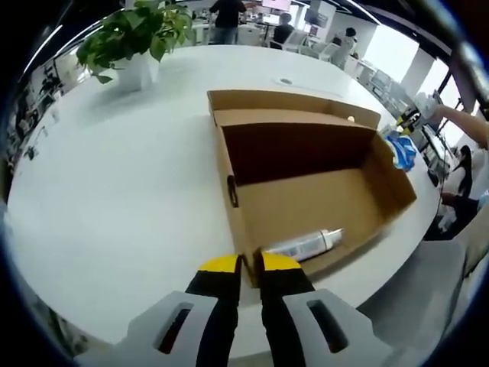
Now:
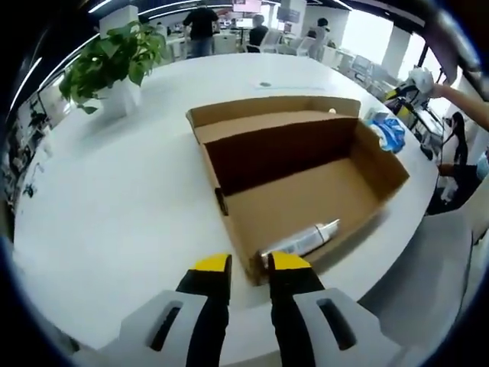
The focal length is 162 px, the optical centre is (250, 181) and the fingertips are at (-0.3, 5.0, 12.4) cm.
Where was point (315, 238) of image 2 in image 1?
[319, 244]
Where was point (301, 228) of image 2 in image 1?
[307, 231]
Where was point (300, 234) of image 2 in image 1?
[305, 237]
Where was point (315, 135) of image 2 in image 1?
[332, 140]
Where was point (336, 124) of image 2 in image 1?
[354, 132]
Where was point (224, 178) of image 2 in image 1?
[237, 167]
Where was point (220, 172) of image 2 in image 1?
[234, 159]
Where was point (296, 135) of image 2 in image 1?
[314, 136]
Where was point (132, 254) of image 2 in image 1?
[131, 233]
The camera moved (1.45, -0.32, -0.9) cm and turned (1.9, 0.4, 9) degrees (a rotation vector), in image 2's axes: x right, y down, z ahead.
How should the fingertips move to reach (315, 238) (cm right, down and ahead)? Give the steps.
Match in image 1: (319, 244)
Lens distortion: too large to triangulate
Estimated depth ≈ 17.8 cm
Right of the camera ≈ 8.0 cm
Down from the camera ≈ 7.0 cm
From the fingertips = (right, down, depth) - fingertips = (8.0, 7.0, 17.8) - (-0.3, 5.0, 12.4) = (8.3, 2.0, 5.4) cm
Would the fingertips close on that exact spot? no
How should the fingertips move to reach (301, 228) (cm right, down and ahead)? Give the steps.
Match in image 1: (307, 231)
Lens distortion: too large to triangulate
Estimated depth ≈ 21.2 cm
Right of the camera ≈ 7.2 cm
Down from the camera ≈ 6.4 cm
From the fingertips = (right, down, depth) - fingertips = (7.2, 6.4, 21.2) - (-0.3, 5.0, 12.4) = (7.5, 1.4, 8.8) cm
Would the fingertips close on that exact spot? no
